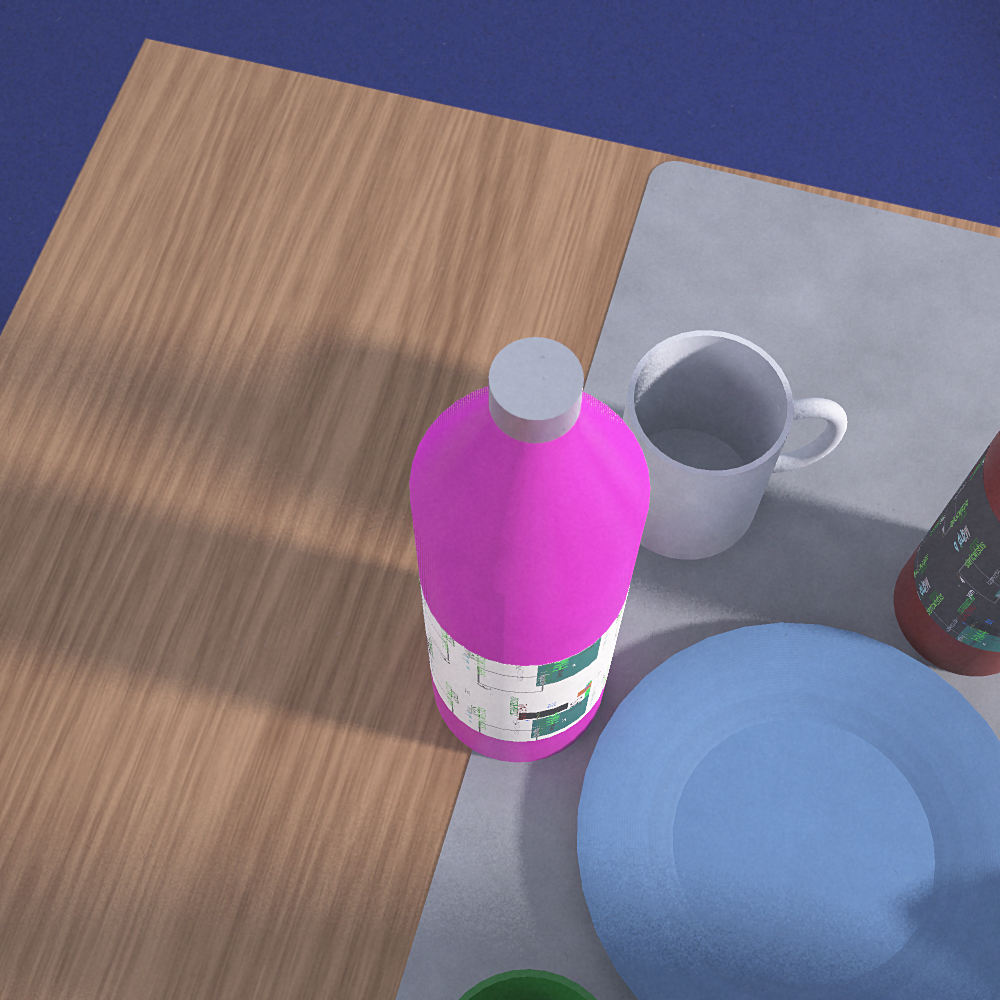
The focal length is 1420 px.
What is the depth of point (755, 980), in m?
0.66
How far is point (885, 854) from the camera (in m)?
0.69
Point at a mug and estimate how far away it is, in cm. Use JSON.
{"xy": [712, 428], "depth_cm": 77.9}
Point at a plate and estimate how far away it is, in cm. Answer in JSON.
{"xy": [795, 825], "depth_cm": 69.6}
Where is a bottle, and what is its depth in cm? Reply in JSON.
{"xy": [525, 551], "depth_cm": 48.9}
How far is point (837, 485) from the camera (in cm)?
77.8
